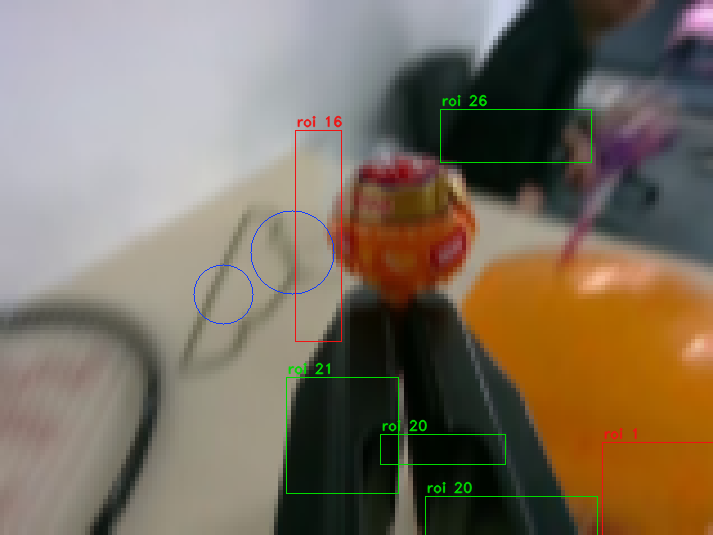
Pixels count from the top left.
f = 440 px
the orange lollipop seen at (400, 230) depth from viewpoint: 0.075 metres
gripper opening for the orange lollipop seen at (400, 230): 0.026 metres
